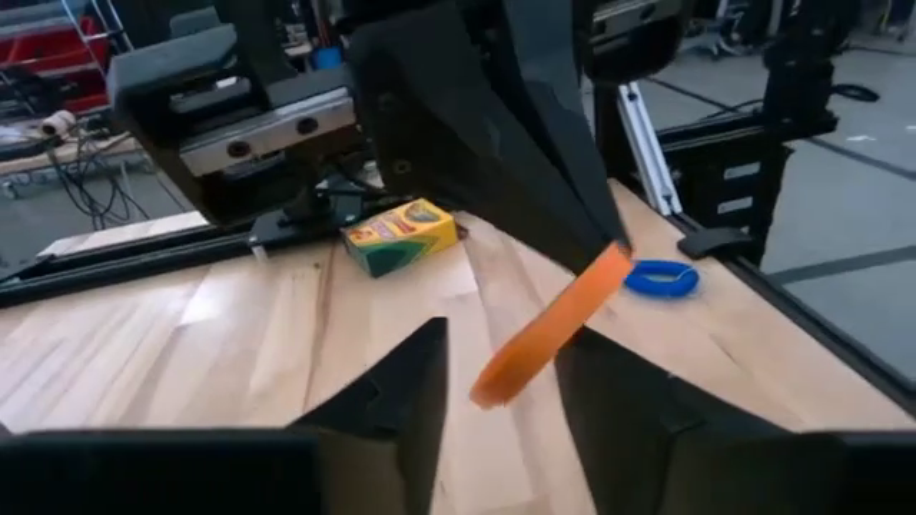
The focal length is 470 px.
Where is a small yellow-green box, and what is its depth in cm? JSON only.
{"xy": [411, 231], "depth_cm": 45.2}
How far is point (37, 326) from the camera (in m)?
0.47
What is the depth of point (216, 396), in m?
0.34
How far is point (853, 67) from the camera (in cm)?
331.0
